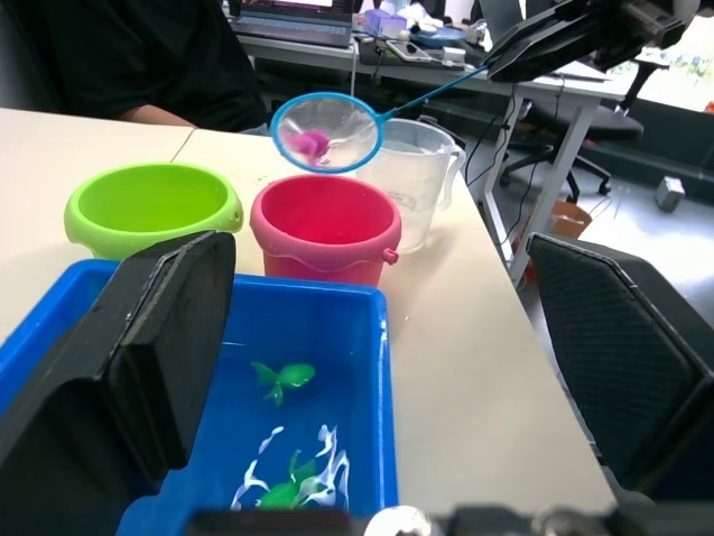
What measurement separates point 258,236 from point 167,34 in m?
0.85

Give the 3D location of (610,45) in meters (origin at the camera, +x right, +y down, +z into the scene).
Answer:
(0.163, -0.143, 0.278)

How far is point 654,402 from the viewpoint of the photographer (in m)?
0.06

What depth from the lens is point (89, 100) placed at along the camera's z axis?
36.18 inches

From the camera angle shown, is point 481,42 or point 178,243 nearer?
point 178,243

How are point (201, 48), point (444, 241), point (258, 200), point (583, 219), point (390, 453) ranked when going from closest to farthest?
point (390, 453), point (258, 200), point (444, 241), point (201, 48), point (583, 219)

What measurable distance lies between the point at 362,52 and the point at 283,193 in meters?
0.87

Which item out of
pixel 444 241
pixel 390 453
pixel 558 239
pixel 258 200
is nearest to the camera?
pixel 558 239

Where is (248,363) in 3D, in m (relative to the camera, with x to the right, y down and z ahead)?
(-0.073, 0.064, 0.293)

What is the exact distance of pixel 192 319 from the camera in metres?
0.07

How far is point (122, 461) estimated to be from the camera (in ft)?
0.21

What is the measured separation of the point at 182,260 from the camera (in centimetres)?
7.2

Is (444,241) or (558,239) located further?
(444,241)

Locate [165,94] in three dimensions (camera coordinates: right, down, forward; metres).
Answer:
(-0.443, -0.401, 1.006)

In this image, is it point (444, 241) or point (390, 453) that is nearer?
point (390, 453)

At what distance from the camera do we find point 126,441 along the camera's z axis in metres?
0.06

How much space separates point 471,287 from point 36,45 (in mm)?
975

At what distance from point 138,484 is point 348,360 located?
0.751ft

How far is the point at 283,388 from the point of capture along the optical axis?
0.925 feet

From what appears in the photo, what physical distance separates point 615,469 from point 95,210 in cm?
35.2

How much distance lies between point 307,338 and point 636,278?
0.23 m

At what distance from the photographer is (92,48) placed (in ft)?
2.88

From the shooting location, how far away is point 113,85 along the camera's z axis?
0.92 metres
